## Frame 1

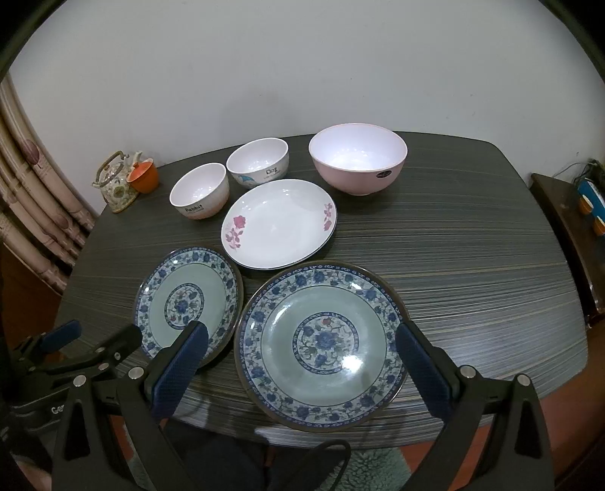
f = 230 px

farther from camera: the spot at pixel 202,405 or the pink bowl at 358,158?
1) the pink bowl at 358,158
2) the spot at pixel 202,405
1) the pink bowl at 358,158

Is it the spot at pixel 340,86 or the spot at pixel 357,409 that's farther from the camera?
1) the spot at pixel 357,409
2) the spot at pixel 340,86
2) the spot at pixel 340,86

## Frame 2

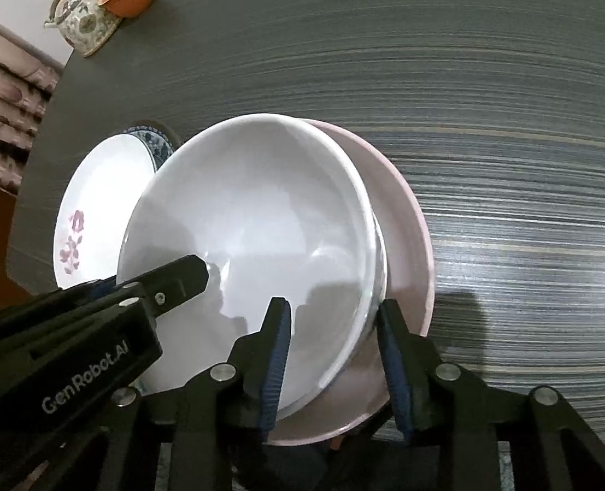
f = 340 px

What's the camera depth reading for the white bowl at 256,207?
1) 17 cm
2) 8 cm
1) 17 cm

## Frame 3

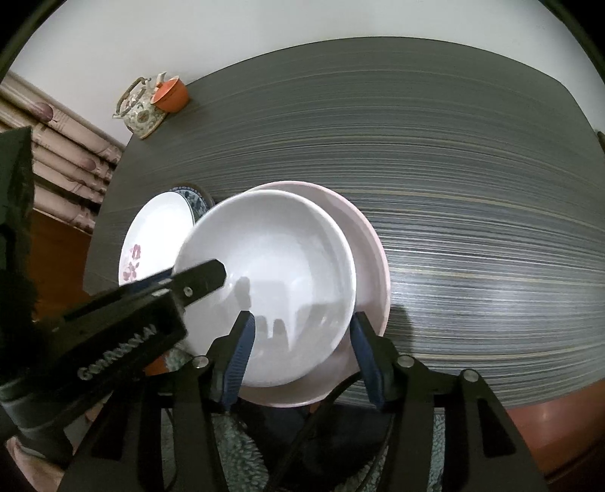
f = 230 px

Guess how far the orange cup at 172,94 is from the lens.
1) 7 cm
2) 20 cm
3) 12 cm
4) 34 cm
4) 34 cm

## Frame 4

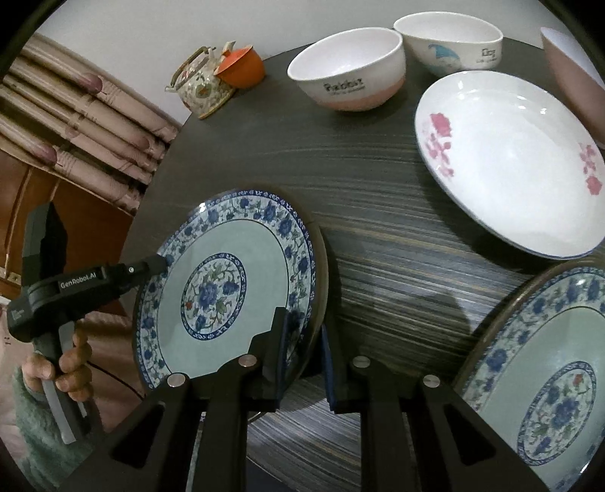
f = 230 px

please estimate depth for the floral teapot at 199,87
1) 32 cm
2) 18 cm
1) 32 cm

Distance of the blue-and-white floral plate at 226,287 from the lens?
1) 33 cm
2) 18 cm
2) 18 cm

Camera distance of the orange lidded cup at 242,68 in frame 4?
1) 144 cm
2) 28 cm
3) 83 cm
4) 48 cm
2) 28 cm

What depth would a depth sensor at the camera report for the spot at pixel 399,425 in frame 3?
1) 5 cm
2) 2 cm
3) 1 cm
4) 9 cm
1) 5 cm

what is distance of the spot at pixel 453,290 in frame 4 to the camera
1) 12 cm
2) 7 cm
1) 12 cm

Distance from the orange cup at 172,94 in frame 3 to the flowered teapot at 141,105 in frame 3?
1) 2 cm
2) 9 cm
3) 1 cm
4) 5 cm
2) 9 cm

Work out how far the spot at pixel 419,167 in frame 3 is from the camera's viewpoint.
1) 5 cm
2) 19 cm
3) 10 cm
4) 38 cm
2) 19 cm

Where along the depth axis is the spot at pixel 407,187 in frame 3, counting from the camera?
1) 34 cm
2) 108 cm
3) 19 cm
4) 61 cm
3) 19 cm

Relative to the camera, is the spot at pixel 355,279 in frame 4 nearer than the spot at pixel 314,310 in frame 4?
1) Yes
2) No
2) No

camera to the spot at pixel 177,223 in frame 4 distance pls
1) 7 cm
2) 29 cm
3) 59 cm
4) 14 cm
2) 29 cm

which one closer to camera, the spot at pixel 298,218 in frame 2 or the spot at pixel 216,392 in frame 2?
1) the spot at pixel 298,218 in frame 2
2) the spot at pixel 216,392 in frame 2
2) the spot at pixel 216,392 in frame 2

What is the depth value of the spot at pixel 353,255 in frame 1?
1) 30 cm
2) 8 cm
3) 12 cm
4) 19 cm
1) 30 cm

